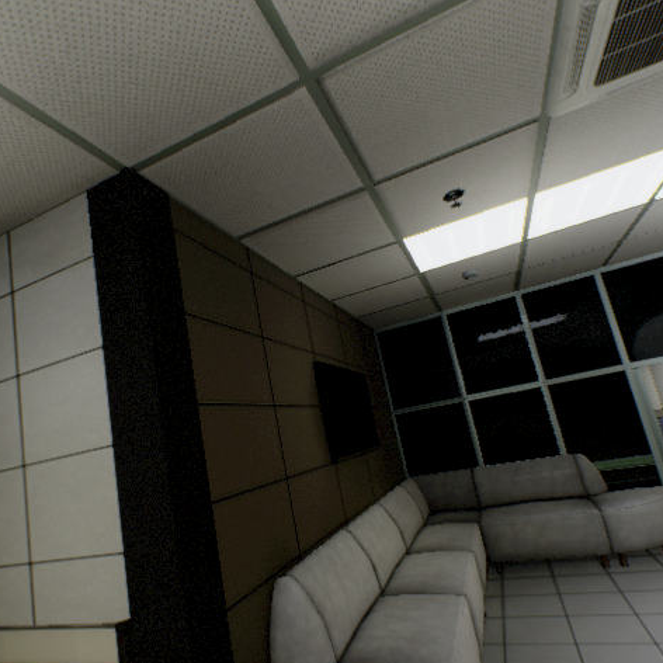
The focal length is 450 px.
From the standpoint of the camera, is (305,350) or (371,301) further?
(371,301)

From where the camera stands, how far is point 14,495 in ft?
7.18

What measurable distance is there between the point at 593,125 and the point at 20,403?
11.8ft

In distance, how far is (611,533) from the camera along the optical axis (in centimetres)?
481

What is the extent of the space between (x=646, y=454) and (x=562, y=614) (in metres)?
2.61

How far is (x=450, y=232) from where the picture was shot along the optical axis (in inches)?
153

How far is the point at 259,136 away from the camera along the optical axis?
2.24m

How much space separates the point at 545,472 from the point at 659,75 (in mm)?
4533

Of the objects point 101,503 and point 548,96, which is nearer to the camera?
point 101,503

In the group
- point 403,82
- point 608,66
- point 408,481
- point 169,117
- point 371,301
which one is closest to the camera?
point 169,117

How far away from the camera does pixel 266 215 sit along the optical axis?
2.96 meters

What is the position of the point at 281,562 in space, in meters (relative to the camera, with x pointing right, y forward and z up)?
(-0.31, 2.62, -1.40)

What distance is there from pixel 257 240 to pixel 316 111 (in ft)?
4.14

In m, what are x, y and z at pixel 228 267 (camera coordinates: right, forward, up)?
(-0.71, 3.00, 0.42)

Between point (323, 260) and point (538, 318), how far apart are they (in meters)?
3.67

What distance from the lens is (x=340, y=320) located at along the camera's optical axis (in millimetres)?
5309

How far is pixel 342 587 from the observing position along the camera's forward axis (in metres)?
2.76

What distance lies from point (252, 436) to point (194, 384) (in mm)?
629

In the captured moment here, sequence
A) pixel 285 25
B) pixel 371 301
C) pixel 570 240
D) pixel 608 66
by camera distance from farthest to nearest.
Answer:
pixel 371 301
pixel 570 240
pixel 608 66
pixel 285 25

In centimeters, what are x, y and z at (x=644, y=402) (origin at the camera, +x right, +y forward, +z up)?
(373, 571, -88)

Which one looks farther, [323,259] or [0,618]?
[323,259]

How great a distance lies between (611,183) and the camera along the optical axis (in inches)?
144

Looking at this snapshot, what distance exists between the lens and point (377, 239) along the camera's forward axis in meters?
3.71
